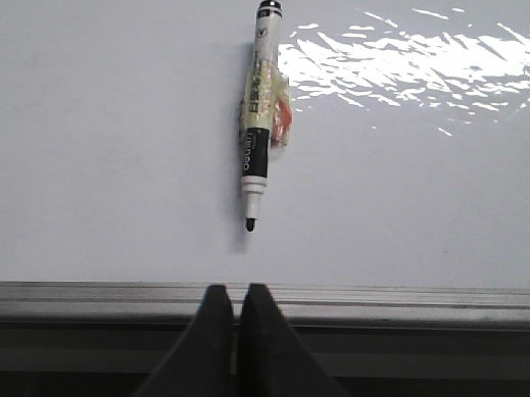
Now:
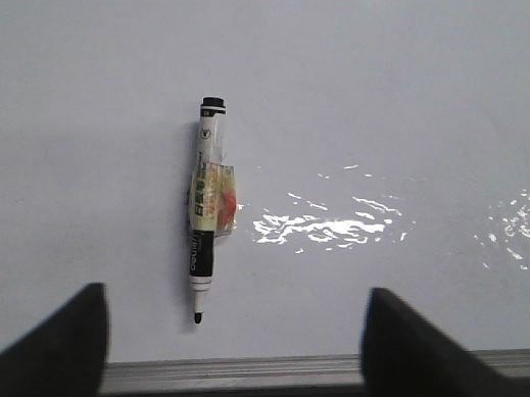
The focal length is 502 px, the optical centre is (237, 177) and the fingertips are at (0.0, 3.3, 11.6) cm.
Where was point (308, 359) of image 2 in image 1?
[377, 290]
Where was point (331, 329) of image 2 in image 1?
[402, 255]
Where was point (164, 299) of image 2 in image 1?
[213, 215]
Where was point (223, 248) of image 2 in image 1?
[278, 164]
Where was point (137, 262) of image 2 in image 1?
[184, 176]
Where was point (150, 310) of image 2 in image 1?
[197, 226]
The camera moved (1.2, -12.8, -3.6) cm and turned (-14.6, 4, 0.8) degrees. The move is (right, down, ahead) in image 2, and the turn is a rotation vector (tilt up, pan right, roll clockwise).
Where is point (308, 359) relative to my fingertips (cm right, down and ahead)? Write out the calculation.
In image 1: (377, 290)
Lens distortion: small
With the camera's turn undone = (377, 290) rotated by (14.6, -4, -0.8) degrees = (338, 158)
Shift in y = 158 - 359 = -201 px
Pixels from centre = 158 - 177 = -19 px
Depth = (focal length × move down - pixels from centre × move ahead) / shift = (502 × (-12.8) - (-19) × (-3.6)) / (-201) = (-6425.6 - 68.4) / (-201) = -6494 / (-201) = 32.3 cm
Right of the camera = (x - centre x) × depth / focal length = (308 - 237) × 32.3 / 502 = 4.6 cm
Down from the camera = (y - centre y) × depth / focal length = (359 - 177) × 32.3 / 502 = 11.7 cm
Offset = (right, down, depth) - fingertips = (4.6, 11.7, 32.3) - (0.0, 3.3, 11.6) = (4.6, 8.4, 20.7) cm
If I closed now, would that point be between the fingertips? no
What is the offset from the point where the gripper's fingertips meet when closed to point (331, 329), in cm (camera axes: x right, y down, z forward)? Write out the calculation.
In image 1: (402, 255)
Lens distortion: small
With the camera's turn undone = (402, 255) rotated by (14.6, -4, -0.8) degrees = (363, 124)
Shift in y = 124 - 329 = -205 px
Pixels from centre = 124 - 177 = -53 px
Depth = (focal length × move down - pixels from centre × move ahead) / shift = (502 × (-12.8) - (-53) × (-3.6)) / (-205) = (-6425.6 - 190.8) / (-205) = -6616.4 / (-205) = 32.3 cm
Right of the camera = (x - centre x) × depth / focal length = (331 - 237) × 32.3 / 502 = 6.0 cm
Down from the camera = (y - centre y) × depth / focal length = (329 - 177) × 32.3 / 502 = 9.8 cm
Offset = (right, down, depth) - fingertips = (6.0, 9.8, 32.3) - (0.0, 3.3, 11.6) = (6.0, 6.5, 20.7) cm
If I closed now, would that point be between the fingertips? no
